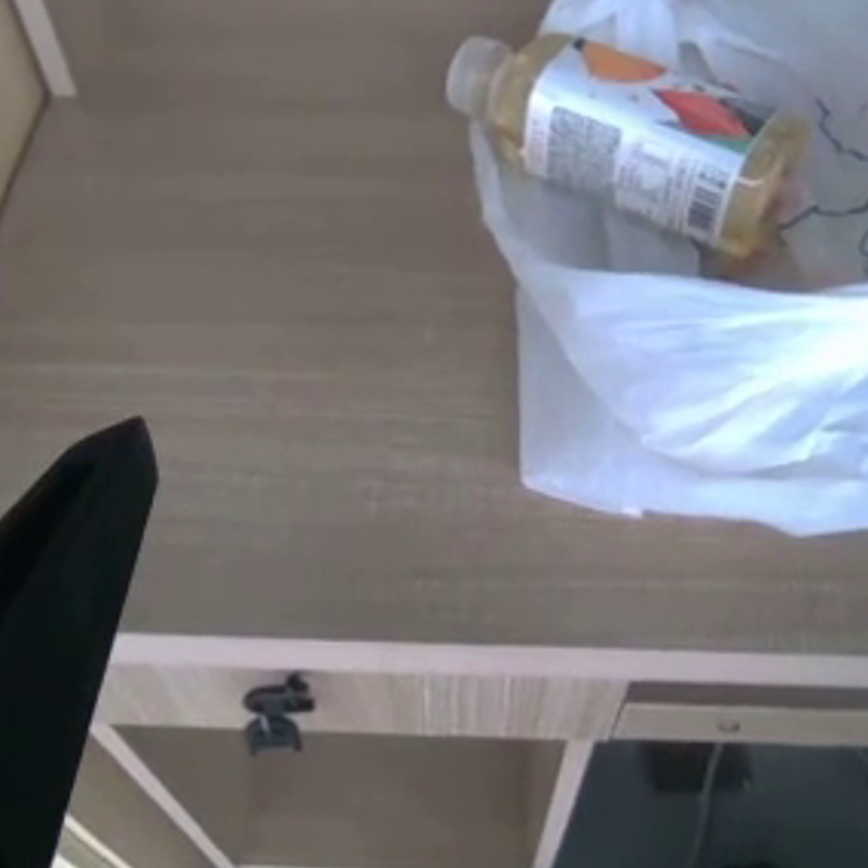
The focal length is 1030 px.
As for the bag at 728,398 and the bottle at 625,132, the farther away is the bottle.
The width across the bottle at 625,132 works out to 65mm.
